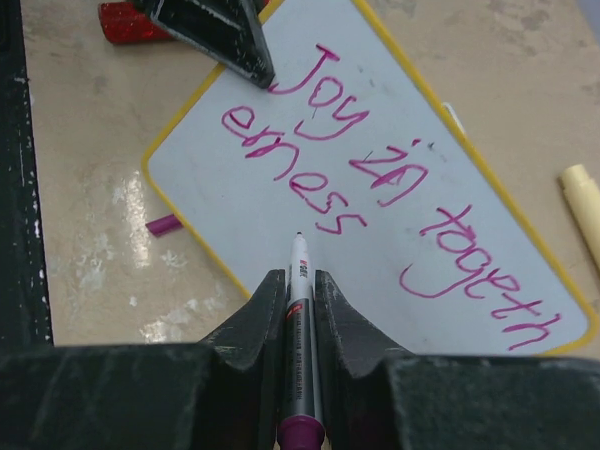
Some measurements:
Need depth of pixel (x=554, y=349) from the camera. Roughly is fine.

10 inches.

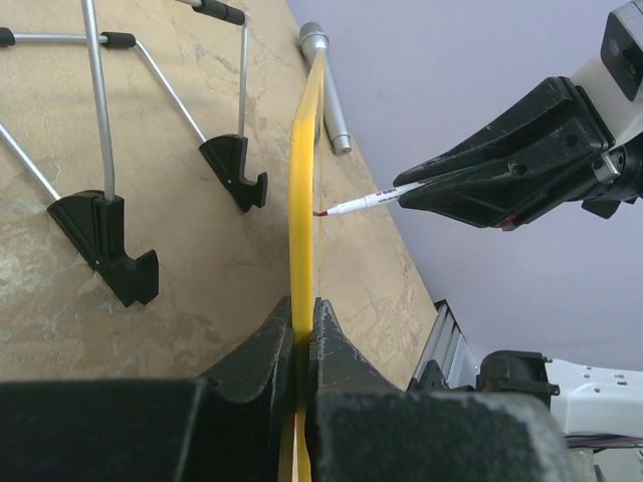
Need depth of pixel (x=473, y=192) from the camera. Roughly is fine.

11 inches.

